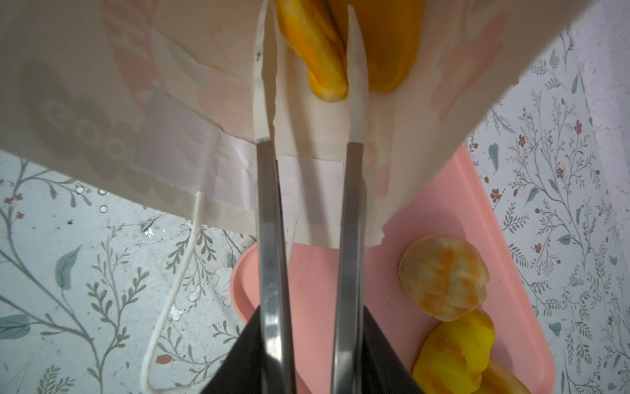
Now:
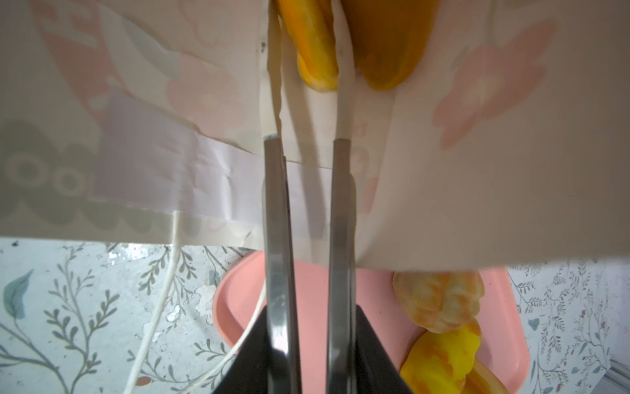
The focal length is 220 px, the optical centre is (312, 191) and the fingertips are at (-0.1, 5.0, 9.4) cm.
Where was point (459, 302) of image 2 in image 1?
[464, 286]
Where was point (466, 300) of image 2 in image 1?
[471, 284]
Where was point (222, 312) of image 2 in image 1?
[239, 294]
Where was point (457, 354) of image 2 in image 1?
[470, 347]
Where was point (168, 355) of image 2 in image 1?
[188, 335]
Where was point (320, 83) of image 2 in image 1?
[330, 92]
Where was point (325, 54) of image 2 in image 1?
[332, 65]
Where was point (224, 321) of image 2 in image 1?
[241, 303]
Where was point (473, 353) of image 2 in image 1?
[488, 348]
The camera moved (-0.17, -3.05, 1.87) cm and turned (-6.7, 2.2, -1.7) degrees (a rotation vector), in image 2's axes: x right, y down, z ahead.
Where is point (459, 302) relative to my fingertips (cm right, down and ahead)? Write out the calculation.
Same point in image 1: (464, 286)
Lens distortion: small
With the camera's turn undone = (464, 286) rotated by (6.7, -2.2, 1.7) degrees = (444, 259)
Parallax in y = 259 - 302 = -43 px
Pixels from centre = 259 - 191 = 68 px
Depth = (focal length * move down - pixels from centre * move ahead) / parallax = (220 * (-3.05) - 68 * 1.87) / (-43) = (-671 - 127.16) / (-43) = -798.16 / (-43) = 18.6 cm
Right of the camera ~ 12.4 cm
Down from the camera ~ 8.8 cm
From the fingertips = (right, down, depth) - fingertips = (12.4, 8.8, 18.6) - (-0.1, 5.0, 9.4) = (12.5, 3.8, 9.2) cm
Would the fingertips close on that exact spot? no
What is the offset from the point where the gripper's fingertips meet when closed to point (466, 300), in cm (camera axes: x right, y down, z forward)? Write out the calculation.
Same point in image 1: (471, 284)
Lens distortion: small
With the camera's turn undone = (471, 284) rotated by (6.7, -2.2, 1.7) degrees = (450, 257)
Parallax in y = 257 - 300 = -43 px
Pixels from centre = 257 - 191 = 66 px
Depth = (focal length * move down - pixels from centre * move ahead) / parallax = (220 * (-3.05) - 66 * 1.87) / (-43) = (-671 - 123.42) / (-43) = -794.42 / (-43) = 18.5 cm
Right of the camera ~ 12.9 cm
Down from the camera ~ 8.6 cm
From the fingertips = (right, down, depth) - fingertips = (12.9, 8.6, 18.5) - (-0.1, 5.0, 9.4) = (13.0, 3.6, 9.1) cm
Would the fingertips close on that exact spot? no
